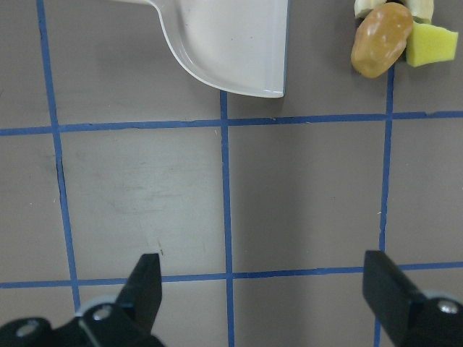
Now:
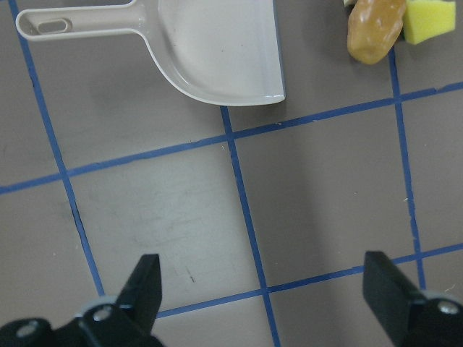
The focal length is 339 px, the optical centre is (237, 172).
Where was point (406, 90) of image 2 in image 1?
[399, 109]
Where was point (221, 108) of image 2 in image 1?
[220, 92]
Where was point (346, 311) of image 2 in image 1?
[303, 308]
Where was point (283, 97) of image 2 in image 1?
[281, 94]
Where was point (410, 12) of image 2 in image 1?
[415, 35]
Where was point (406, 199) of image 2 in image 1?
[379, 212]
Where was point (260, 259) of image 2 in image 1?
[231, 245]
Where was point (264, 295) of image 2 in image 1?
[228, 280]
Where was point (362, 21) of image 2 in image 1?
[369, 34]
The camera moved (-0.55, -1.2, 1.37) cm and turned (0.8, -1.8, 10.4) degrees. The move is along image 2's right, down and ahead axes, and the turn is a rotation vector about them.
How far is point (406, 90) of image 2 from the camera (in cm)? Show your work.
Same point in image 1: (399, 109)
Lens distortion: small
Corrected for the turn = (399, 109) rotated by (-0.8, 1.8, -10.4) degrees = (398, 83)
Parallax in x = 398 - 406 = -8 px, too small to triangulate
Depth ~ 46.7 cm
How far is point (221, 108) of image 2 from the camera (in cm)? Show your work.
Same point in image 1: (220, 92)
Lens distortion: small
Corrected for the turn = (220, 92) rotated by (-0.8, 1.8, -10.4) degrees = (217, 100)
Parallax in y = 100 - 108 = -8 px, too small to triangulate
Depth ~ 46.2 cm
